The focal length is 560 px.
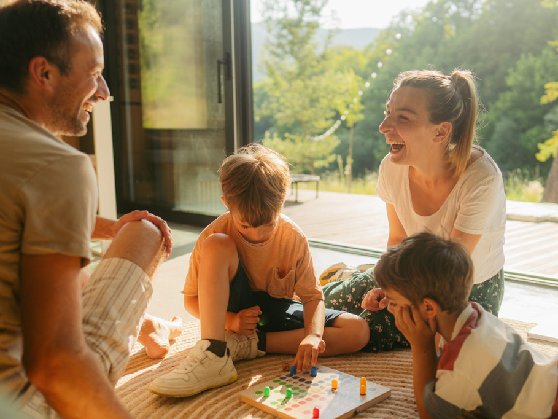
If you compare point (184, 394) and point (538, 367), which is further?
point (184, 394)

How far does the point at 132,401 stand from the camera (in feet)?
4.71

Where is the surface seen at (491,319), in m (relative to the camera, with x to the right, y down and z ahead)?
(0.47, 0.24, 1.21)

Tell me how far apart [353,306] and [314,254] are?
1.27m

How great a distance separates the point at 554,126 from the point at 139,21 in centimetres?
1046

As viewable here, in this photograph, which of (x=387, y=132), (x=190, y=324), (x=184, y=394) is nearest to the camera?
(x=184, y=394)

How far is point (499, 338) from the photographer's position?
1.15 metres

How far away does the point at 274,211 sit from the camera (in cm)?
149

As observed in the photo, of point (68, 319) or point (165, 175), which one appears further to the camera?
point (165, 175)

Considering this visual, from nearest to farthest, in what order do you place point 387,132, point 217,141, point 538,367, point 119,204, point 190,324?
point 538,367
point 387,132
point 190,324
point 217,141
point 119,204

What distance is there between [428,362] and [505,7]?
1432 cm

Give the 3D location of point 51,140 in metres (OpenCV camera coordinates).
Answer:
(-0.33, -0.10, 0.85)

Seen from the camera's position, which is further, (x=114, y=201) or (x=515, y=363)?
(x=114, y=201)

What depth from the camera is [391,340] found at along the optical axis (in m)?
1.75

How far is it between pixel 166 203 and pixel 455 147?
118 inches

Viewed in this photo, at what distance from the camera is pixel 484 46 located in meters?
13.7

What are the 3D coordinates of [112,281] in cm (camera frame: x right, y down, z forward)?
(-31, 14, 108)

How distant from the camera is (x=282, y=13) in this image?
34.5 ft

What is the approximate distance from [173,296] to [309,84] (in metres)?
9.12

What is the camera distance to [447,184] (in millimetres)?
1672

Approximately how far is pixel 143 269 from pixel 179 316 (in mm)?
1010

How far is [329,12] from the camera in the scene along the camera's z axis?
1069 cm

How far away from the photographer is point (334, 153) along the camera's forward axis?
14847mm
